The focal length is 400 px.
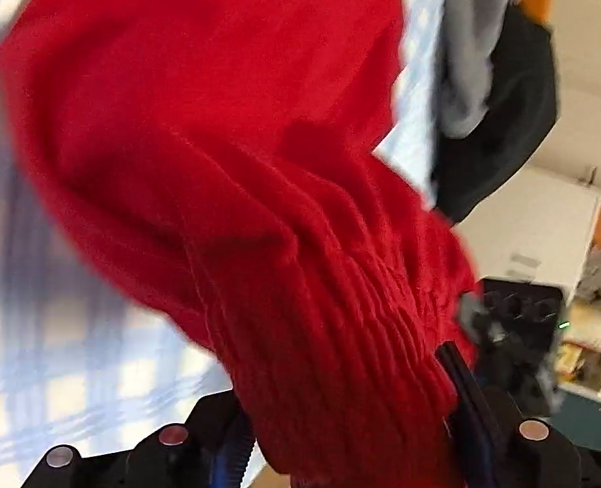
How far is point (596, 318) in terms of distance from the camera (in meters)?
1.558

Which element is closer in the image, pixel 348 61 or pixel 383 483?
pixel 383 483

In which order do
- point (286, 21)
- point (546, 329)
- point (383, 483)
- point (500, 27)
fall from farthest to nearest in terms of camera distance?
point (500, 27)
point (546, 329)
point (286, 21)
point (383, 483)

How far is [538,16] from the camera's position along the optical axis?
80.2 centimetres

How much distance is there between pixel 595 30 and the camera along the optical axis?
57.07 inches

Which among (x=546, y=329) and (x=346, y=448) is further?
(x=546, y=329)

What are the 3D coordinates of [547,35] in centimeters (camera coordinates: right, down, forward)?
(39.9, -35.7, 50.7)

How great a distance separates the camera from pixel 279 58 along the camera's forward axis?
20.8 cm

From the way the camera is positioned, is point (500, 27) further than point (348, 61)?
Yes

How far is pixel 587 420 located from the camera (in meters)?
1.696

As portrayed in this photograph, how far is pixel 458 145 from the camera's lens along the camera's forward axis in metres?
0.568

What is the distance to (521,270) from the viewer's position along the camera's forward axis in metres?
1.706

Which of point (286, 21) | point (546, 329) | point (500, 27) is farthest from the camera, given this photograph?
point (500, 27)

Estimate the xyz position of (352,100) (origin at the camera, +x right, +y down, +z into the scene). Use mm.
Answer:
(37, -109, 288)

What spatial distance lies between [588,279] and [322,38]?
205.6 cm

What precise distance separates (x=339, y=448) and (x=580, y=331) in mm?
2052

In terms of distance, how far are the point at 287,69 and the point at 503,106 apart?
0.437 meters

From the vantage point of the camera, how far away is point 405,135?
486 millimetres

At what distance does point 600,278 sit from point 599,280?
1.1cm

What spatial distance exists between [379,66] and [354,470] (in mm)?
289

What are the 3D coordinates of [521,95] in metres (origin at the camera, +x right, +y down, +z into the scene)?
(0.322, -0.226, 0.500)

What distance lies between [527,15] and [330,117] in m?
0.495

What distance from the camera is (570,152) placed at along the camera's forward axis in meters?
1.944
